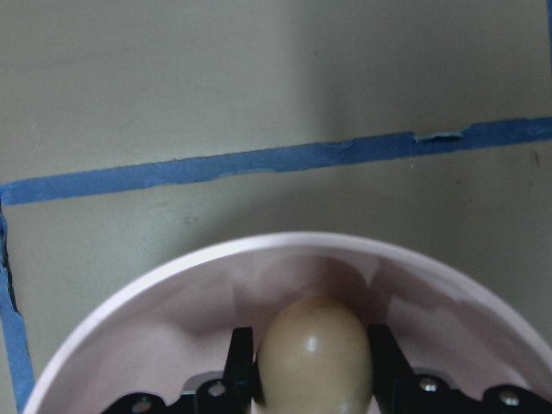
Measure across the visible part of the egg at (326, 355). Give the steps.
Actual size ~ 3.9 cm
Opposite edges: (257, 355), (370, 355)
Apparent size = 370 - 257 = 113 px
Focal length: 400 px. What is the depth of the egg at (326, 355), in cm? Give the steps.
Depth = focal length * actual size / apparent size = 400 * 3.9 / 113 = 13.8 cm
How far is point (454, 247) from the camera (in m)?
0.163
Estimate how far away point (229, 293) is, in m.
0.161
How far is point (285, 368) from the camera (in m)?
0.131
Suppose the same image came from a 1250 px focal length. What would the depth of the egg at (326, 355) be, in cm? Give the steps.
Depth = focal length * actual size / apparent size = 1250 * 3.9 / 113 = 43.1 cm
